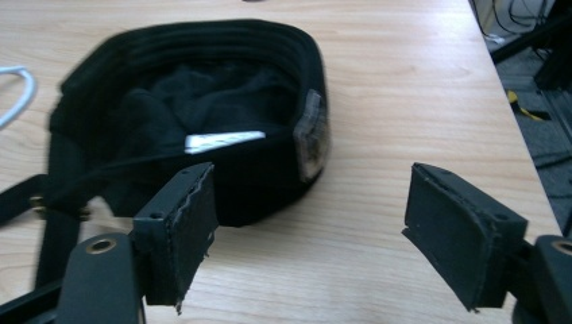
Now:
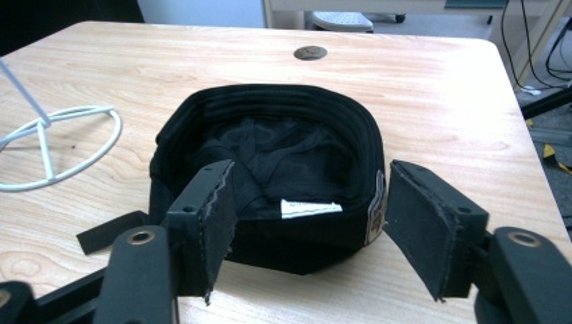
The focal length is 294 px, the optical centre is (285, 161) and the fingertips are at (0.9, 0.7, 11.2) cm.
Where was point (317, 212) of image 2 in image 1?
[233, 142]
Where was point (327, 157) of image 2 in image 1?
[270, 97]
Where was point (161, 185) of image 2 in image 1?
[63, 140]
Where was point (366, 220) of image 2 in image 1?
[294, 146]
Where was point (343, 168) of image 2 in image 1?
[288, 107]
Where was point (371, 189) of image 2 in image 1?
[300, 111]
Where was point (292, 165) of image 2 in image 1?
[227, 107]
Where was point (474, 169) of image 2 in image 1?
[433, 98]
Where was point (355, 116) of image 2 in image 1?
[297, 45]
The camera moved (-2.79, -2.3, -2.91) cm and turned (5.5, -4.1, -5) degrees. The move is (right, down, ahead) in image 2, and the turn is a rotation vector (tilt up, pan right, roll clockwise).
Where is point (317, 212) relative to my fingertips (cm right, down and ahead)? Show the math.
In image 1: (233, 142)
Lens distortion: small
Corrected for the turn = (233, 142) rotated by (-5.5, 4.1, 5) degrees = (255, 167)
Shift in x = 255 - 317 = -62 px
Pixels from centre = 255 - 285 = -30 px
Depth = (focal length × move right - pixels from centre × move ahead) / shift = (294 × (-2.79) - (-30) × (-2.91)) / (-62) = (-820.26 - 87.3) / (-62) = -907.56 / (-62) = 14.6 cm
Right of the camera = (x - centre x) × depth / focal length = (317 - 285) × 14.6 / 294 = 1.6 cm
Down from the camera = (y - centre y) × depth / focal length = (212 - 161) × 14.6 / 294 = 2.5 cm
From the fingertips = (right, down, depth) - fingertips = (1.6, 2.5, 14.6) - (0.9, 0.7, 11.2) = (0.7, 1.8, 3.4) cm
Between the fingers? no
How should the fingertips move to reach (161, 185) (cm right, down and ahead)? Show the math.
In image 1: (63, 140)
Lens distortion: small
Corrected for the turn = (63, 140) rotated by (-5.5, 4.1, 5) degrees = (97, 151)
Shift in x = 97 - 161 = -64 px
Pixels from centre = 97 - 285 = -188 px
Depth = (focal length × move right - pixels from centre × move ahead) / shift = (294 × (-2.79) - (-188) × (-2.91)) / (-64) = (-820.26 - 547.08) / (-64) = -1367.34 / (-64) = 21.4 cm
Right of the camera = (x - centre x) × depth / focal length = (161 - 285) × 21.4 / 294 = -9.0 cm
Down from the camera = (y - centre y) × depth / focal length = (185 - 161) × 21.4 / 294 = 1.7 cm
From the fingertips = (right, down, depth) - fingertips = (-9.0, 1.7, 21.4) - (0.9, 0.7, 11.2) = (-9.9, 1.0, 10.2) cm
Between the fingers? no
